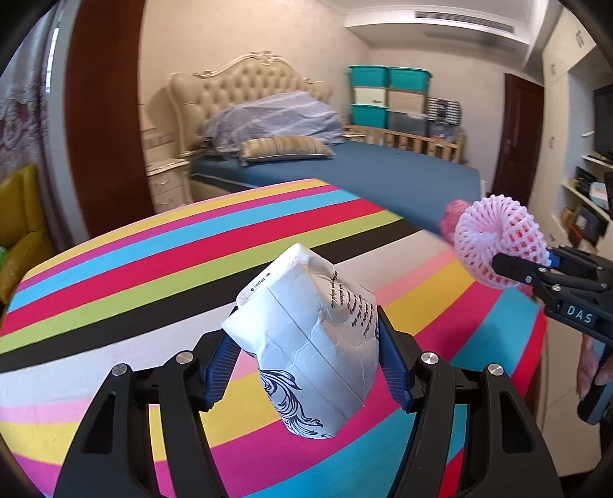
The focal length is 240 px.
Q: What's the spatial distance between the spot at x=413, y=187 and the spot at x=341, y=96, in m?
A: 2.71 m
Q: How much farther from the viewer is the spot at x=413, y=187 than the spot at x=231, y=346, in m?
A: My estimate is 0.89 m.
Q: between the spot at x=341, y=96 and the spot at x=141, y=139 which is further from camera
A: It would be the spot at x=341, y=96.
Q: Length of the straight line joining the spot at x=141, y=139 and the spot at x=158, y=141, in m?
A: Approximately 1.25 m.
